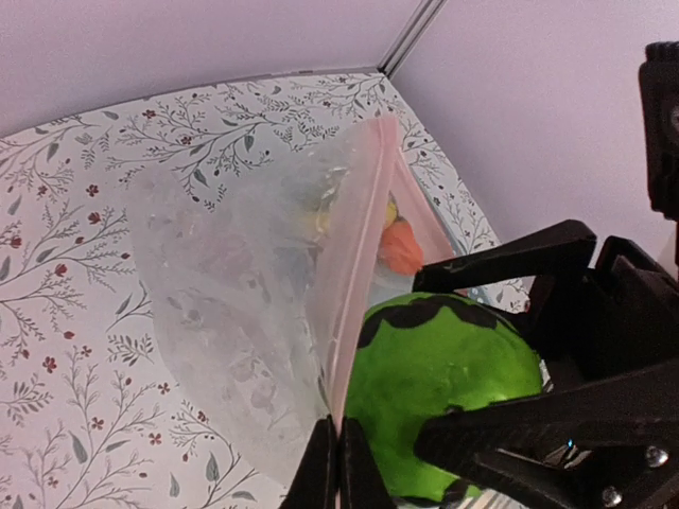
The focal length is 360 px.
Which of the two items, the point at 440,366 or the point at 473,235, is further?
the point at 473,235

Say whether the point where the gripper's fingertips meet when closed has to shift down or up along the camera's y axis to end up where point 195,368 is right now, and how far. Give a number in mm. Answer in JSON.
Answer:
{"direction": "down", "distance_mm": 72}

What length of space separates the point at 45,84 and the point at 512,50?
0.741 metres

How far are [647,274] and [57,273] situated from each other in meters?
0.479

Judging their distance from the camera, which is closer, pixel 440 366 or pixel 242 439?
pixel 440 366

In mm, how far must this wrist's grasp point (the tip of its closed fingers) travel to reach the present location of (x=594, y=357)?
107

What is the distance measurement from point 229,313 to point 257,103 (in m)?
0.339

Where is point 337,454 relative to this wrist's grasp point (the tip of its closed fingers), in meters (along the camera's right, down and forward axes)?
(0.000, -0.002, -0.015)

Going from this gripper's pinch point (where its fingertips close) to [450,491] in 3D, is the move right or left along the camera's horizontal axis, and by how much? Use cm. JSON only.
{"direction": "right", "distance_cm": 3.2}

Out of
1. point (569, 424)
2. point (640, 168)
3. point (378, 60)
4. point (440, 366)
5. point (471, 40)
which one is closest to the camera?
point (569, 424)

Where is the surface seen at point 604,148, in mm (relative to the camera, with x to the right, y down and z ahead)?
(447, -168, 473)

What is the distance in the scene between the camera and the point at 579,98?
475mm

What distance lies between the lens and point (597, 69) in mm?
428

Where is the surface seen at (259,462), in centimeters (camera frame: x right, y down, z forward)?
(-8.1, 22.5, 33.1)

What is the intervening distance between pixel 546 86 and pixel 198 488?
0.761 metres

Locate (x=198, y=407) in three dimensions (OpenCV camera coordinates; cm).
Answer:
(-14.2, 16.3, 33.2)

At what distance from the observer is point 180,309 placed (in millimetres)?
361

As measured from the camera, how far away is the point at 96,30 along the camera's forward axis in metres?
0.320

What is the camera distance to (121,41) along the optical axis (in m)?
0.360

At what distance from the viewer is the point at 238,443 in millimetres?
331

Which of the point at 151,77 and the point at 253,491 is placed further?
the point at 151,77

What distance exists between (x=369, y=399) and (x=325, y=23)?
24.48 inches

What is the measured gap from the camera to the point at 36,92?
1.088 ft

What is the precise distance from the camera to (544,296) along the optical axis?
0.137 meters

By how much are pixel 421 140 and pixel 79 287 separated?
0.615 meters

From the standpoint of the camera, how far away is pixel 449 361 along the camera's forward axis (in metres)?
0.093

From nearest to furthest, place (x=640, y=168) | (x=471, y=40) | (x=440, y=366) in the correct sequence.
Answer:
(x=440, y=366), (x=640, y=168), (x=471, y=40)
